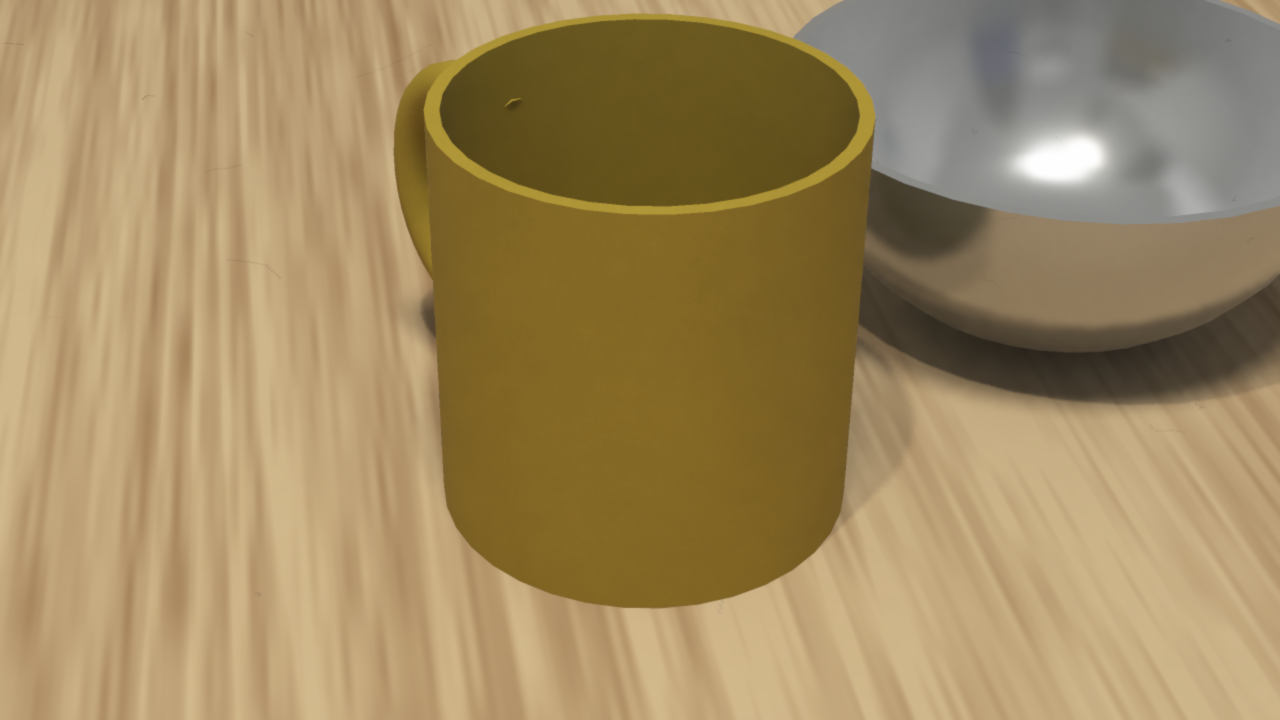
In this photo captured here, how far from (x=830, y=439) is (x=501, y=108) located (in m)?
0.098

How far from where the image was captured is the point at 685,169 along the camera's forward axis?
1.448 ft

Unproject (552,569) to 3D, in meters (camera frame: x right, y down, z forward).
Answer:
(-0.018, 0.042, 0.402)

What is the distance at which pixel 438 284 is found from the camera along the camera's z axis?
395 mm

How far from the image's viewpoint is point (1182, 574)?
16.25 inches

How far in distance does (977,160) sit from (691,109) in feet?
0.434

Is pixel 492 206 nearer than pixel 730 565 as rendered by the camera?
Yes

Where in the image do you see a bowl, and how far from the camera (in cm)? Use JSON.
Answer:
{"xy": [1067, 148], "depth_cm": 53.9}

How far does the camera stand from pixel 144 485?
1.425 feet

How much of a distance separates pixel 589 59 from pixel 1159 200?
0.180 metres

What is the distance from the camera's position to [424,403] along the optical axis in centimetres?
46.2

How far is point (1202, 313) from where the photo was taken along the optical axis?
0.451 m

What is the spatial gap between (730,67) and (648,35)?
1.9cm

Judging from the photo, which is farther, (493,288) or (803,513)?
(803,513)

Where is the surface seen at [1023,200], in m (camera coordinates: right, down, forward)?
(0.103, -0.043, 0.535)

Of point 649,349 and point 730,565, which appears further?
point 730,565

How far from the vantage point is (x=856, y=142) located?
376 mm

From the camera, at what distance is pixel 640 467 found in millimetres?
383
